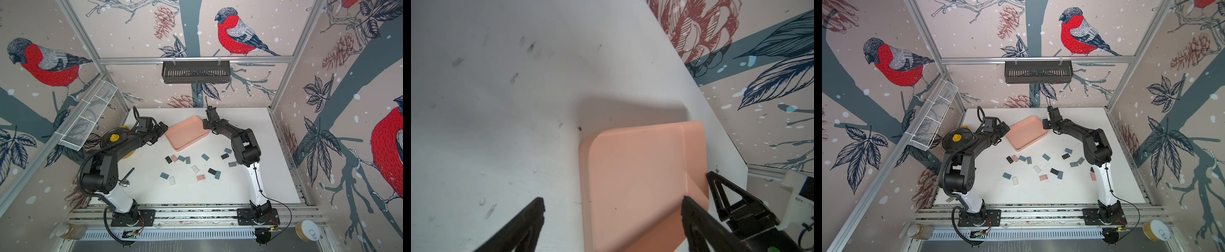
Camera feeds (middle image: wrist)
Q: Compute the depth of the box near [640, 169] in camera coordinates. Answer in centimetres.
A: That's 23.9cm.
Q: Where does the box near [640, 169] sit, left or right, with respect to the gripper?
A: That's right.
